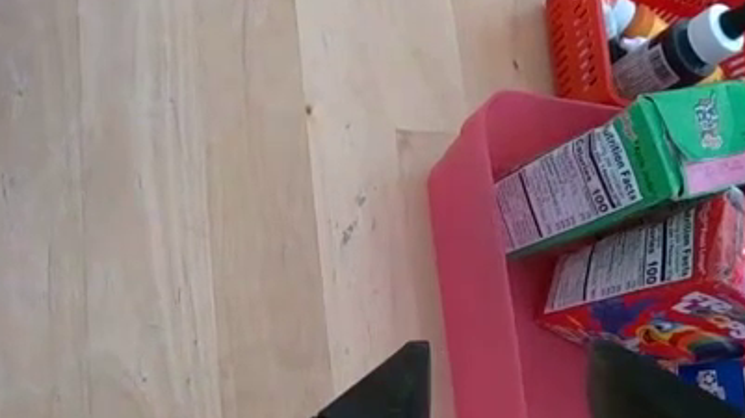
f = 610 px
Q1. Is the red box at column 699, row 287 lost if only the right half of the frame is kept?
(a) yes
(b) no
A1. (b) no

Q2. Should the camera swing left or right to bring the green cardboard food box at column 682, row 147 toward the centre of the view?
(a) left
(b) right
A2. (b) right

